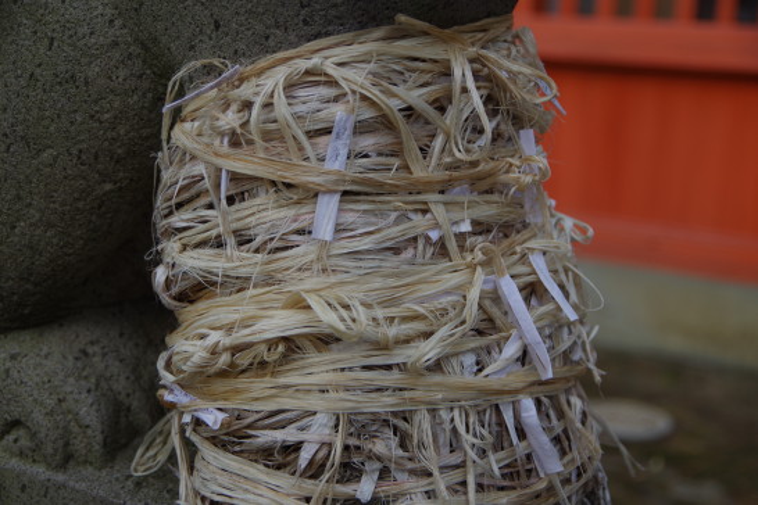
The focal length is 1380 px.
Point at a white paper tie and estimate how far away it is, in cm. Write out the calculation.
Location: (335, 164)
Opposite edges: (321, 239), (344, 113)
Size in the image = √((344 - 321)² + (239 - 113)²) = 128 px
Actual size ≈ 7.0 cm
Depth = focal length × actual size / size in the image = 1380 × 7.0 / 128 = 75.5 cm
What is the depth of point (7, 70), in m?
0.869
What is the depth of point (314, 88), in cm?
76.2
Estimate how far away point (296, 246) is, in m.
0.765
